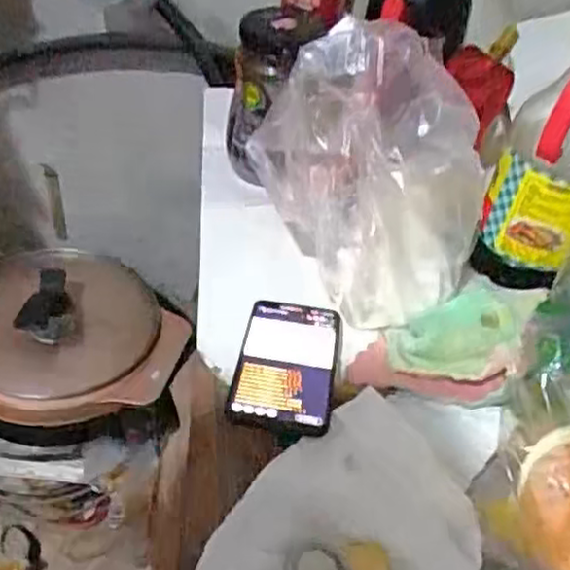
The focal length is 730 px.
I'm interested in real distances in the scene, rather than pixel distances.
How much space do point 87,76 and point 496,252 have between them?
2.179ft

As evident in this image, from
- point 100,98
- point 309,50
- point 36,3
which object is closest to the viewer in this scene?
point 309,50

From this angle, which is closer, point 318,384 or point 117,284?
point 318,384

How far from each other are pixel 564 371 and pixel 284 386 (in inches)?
7.07

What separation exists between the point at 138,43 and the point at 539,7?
0.492 m

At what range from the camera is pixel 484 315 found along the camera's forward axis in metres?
0.560

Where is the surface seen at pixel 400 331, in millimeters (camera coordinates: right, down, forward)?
(91, 37, 582)

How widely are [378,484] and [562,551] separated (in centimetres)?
11.8

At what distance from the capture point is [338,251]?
551mm

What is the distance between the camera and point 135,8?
3.007ft

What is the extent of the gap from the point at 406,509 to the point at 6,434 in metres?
0.716

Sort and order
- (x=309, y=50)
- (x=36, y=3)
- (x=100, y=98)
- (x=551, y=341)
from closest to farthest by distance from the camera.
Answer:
(x=551, y=341) → (x=309, y=50) → (x=36, y=3) → (x=100, y=98)

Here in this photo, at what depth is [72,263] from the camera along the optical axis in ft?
3.643

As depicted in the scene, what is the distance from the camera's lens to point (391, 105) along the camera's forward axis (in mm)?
512

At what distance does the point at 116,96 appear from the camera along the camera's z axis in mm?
1053

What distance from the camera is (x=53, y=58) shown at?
1.046m

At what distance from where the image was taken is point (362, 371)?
0.544 m

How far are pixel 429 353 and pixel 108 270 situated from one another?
0.682 m

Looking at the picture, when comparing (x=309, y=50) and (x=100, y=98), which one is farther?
(x=100, y=98)

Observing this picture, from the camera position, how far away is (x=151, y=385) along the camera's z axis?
0.965m

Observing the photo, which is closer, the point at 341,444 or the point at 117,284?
the point at 341,444

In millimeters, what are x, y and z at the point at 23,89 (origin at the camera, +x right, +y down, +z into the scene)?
(-393, -292, 1090)

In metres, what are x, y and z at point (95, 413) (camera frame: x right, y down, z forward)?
(-0.256, 0.174, 0.954)
